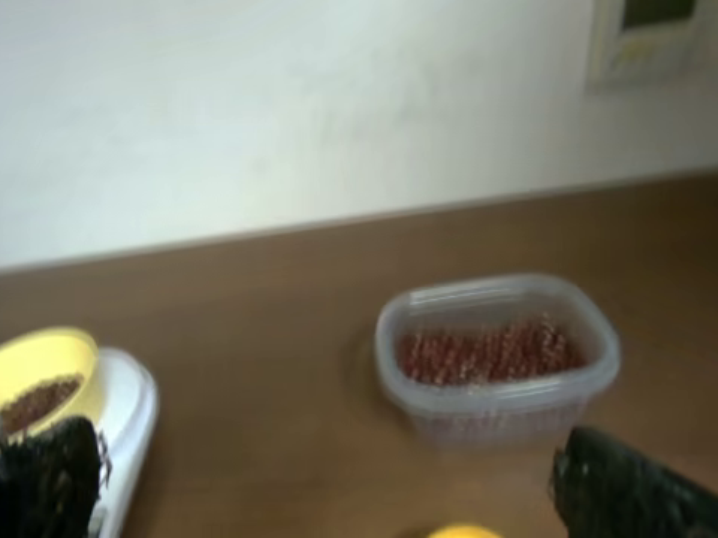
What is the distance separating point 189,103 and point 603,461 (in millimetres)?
609

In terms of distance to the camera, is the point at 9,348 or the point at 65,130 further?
the point at 65,130

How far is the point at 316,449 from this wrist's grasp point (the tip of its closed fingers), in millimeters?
300

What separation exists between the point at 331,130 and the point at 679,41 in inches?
16.49

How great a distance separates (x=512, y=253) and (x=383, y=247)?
5.98 inches

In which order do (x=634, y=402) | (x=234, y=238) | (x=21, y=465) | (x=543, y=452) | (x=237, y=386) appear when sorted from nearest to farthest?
(x=21, y=465)
(x=543, y=452)
(x=634, y=402)
(x=237, y=386)
(x=234, y=238)

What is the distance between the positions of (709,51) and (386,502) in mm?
628

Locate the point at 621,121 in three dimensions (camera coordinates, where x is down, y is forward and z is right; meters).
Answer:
(-0.190, 0.638, 0.337)

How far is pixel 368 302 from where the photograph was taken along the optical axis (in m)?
0.52

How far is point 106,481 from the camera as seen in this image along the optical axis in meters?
0.34

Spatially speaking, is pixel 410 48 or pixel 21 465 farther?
pixel 410 48

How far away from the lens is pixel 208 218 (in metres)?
0.67

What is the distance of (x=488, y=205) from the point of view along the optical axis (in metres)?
0.67

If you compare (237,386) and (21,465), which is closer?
(21,465)

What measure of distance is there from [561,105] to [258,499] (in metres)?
0.57

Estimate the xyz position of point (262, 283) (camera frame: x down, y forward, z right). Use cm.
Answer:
(1.7, 57.7, -11.6)

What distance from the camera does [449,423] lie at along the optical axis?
1.115 feet

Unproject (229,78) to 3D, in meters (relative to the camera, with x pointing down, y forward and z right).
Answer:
(-0.229, 0.574, -0.156)

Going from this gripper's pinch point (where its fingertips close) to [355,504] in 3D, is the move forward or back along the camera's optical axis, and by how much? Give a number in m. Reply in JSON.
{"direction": "forward", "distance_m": 0.240}

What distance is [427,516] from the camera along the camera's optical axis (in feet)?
1.06

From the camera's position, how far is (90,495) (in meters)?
0.09

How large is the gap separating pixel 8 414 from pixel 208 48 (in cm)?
42.9

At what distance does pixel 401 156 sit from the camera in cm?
64.3

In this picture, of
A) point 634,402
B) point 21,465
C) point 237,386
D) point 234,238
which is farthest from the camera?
point 234,238

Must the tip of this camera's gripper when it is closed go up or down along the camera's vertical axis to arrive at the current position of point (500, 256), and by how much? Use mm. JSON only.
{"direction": "up", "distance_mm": 49}

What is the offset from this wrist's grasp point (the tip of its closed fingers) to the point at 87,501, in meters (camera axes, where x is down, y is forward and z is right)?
(0.010, -0.005, -0.047)

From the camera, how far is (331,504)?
0.34 metres
